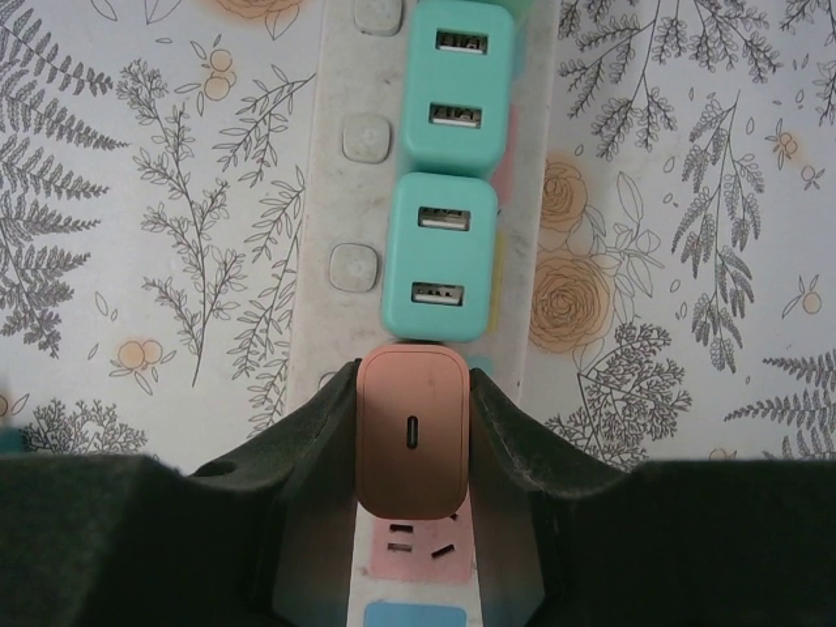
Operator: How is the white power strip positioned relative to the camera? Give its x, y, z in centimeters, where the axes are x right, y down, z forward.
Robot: (-2.6, 0.5, 16.1)
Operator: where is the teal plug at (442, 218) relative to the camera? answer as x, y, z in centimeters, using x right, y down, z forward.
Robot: (0.5, -2.2, 12.3)
